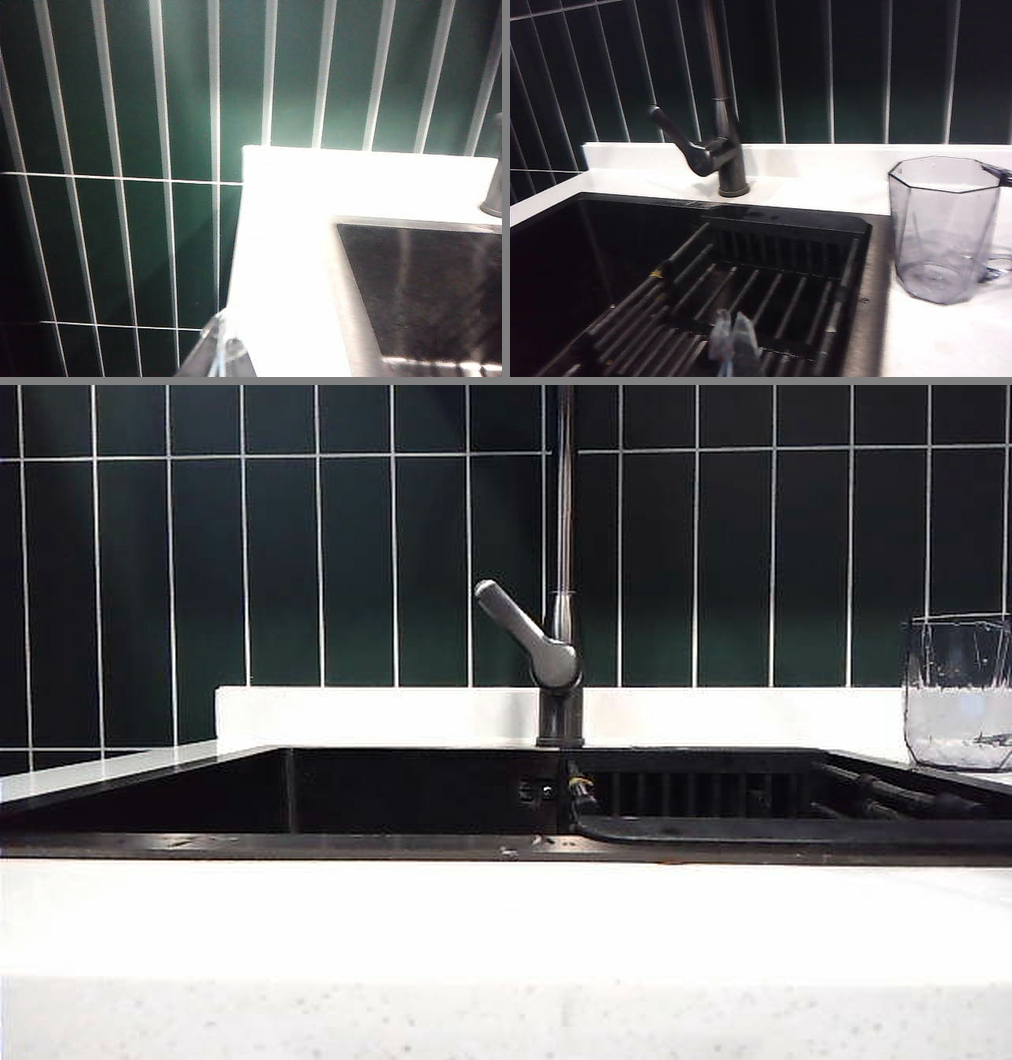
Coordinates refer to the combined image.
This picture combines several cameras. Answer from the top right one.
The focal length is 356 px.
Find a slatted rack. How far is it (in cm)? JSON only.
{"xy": [776, 282], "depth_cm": 43.7}
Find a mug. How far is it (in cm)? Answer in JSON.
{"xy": [944, 228], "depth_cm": 25.1}
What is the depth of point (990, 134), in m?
0.462
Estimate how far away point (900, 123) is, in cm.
49.7
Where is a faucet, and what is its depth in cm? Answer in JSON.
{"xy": [721, 148], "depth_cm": 48.2}
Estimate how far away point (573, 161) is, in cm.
75.2
